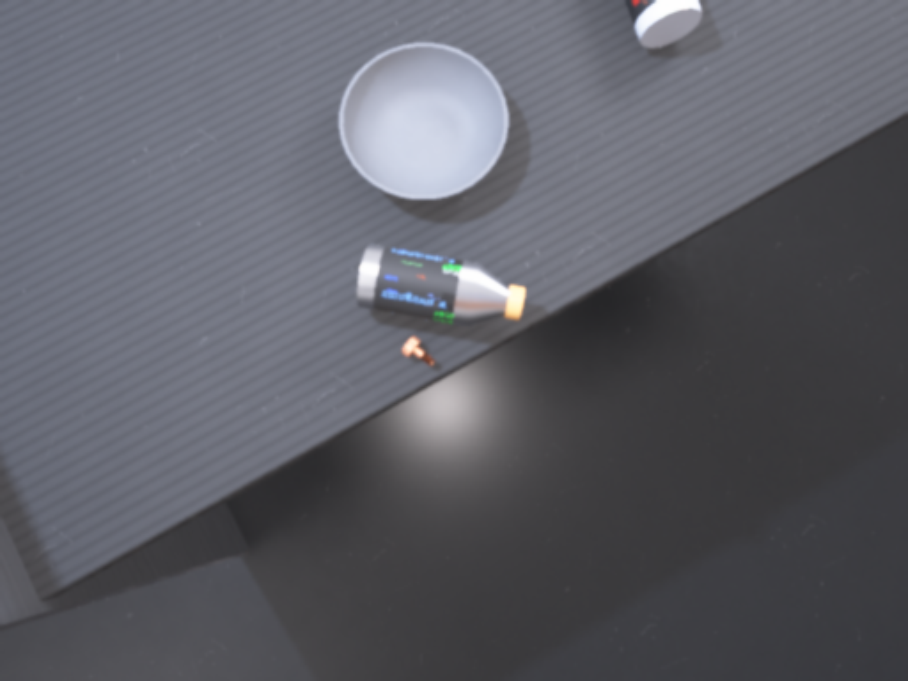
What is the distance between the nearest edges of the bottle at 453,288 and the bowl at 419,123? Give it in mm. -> 49
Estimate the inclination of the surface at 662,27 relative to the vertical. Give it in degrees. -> 1
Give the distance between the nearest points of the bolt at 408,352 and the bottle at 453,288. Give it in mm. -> 18
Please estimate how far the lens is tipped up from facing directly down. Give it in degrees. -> 11
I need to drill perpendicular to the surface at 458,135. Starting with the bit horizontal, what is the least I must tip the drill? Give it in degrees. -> 88
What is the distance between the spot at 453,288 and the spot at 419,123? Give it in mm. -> 196
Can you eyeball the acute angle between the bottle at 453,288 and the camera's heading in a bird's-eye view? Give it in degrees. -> 81
